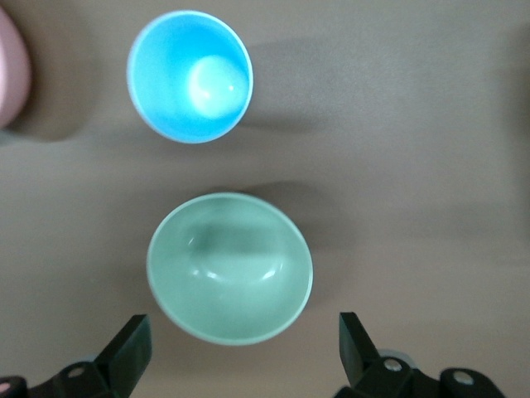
Toward the blue bowl at pixel x=190, y=79, the green bowl at pixel x=230, y=267 must move in the image in this vertical direction: up.
As seen in the photo, from the gripper the blue bowl at pixel x=190, y=79 is off to the left.
to line up with the gripper, the green bowl at pixel x=230, y=267 should go in the frame to the right.
